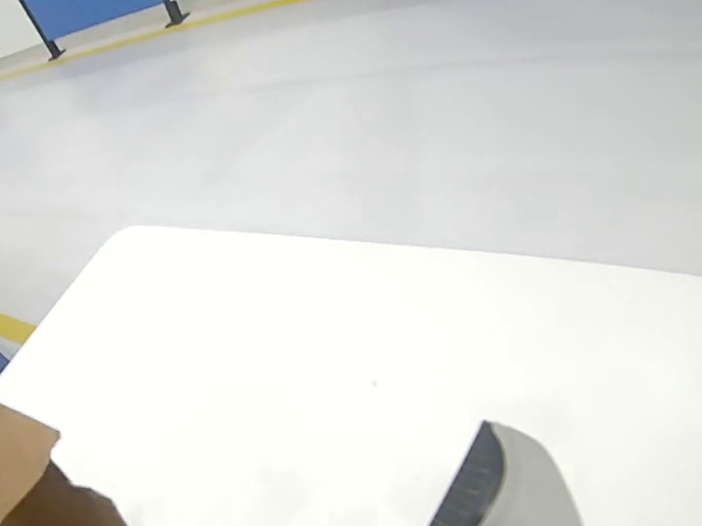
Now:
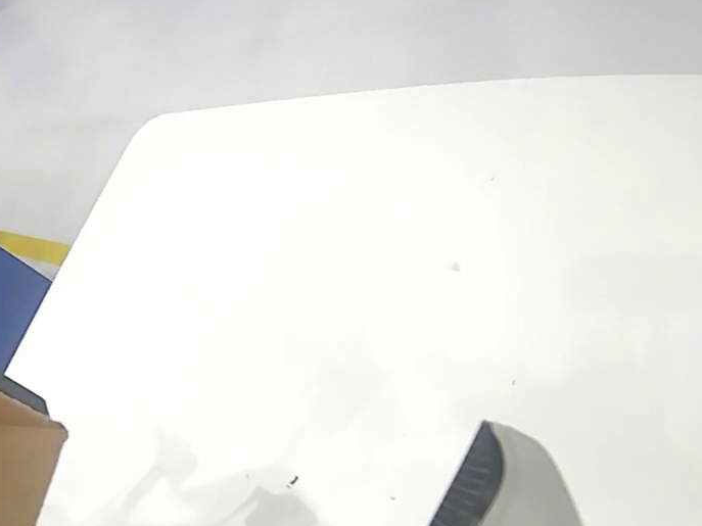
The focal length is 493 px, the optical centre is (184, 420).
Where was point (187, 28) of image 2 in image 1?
[150, 151]
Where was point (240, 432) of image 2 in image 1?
[190, 507]
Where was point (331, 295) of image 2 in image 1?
[274, 396]
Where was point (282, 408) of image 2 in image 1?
[228, 487]
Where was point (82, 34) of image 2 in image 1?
[54, 137]
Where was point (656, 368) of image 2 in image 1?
hidden
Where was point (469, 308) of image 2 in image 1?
[384, 419]
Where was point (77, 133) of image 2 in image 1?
[38, 221]
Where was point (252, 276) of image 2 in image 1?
[207, 372]
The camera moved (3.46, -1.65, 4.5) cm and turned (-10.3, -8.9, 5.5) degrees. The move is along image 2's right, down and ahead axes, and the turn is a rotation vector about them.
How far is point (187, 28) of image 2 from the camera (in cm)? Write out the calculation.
In image 1: (150, 151)
Lens distortion: too large to triangulate
Depth by eye ~ 211.9 cm
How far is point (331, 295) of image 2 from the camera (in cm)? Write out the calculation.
In image 1: (274, 396)
Lens distortion: small
With the camera's turn undone = (274, 396) rotated by (10.3, 8.9, -5.5) degrees = (353, 289)
Shift in x = 353 - 331 = 22 px
Pixels from centre = 353 - 184 = 169 px
Depth = (focal length * move right - pixels from centre * move ahead) / shift = (493 * 3.46 - 169 * 4.5) / 22 = (1705.78 - 760.5) / 22 = 945.28 / 22 = 43.0 cm
